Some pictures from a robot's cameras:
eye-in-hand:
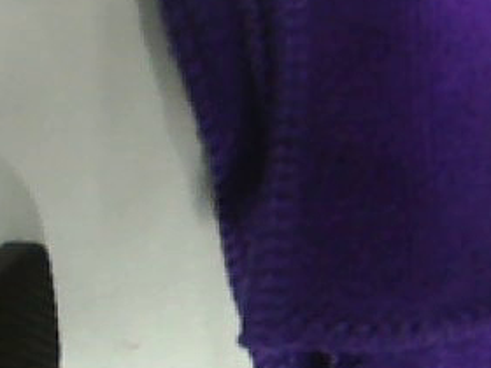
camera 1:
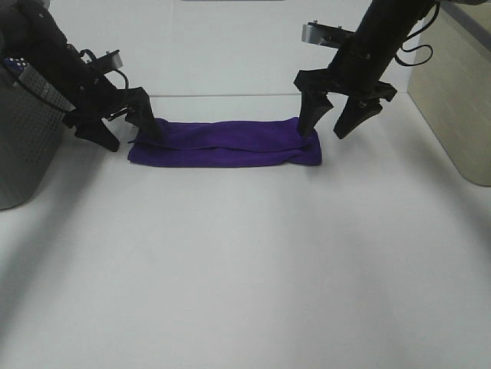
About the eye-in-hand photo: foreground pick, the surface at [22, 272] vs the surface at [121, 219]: The surface at [22, 272].
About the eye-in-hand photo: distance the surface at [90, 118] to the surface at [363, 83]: 4.1 cm.
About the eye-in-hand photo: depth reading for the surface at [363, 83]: 12.2 cm.
